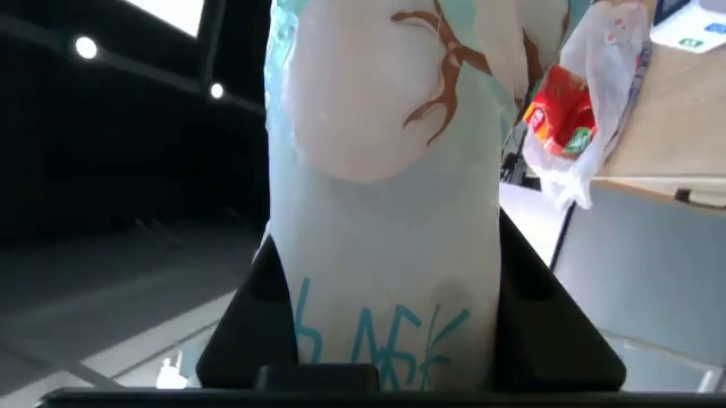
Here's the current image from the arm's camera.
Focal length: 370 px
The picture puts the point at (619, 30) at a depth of 51.3 cm.
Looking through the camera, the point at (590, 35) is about 54.1 cm away.
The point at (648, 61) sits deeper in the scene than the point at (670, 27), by 19.7 cm.
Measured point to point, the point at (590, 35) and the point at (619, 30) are 3.7 cm apart.
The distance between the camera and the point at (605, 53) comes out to 51.4 cm.
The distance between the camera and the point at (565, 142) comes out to 58.1 cm.
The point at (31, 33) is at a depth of 181.0 cm.
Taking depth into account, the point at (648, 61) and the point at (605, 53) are 5.2 cm apart.
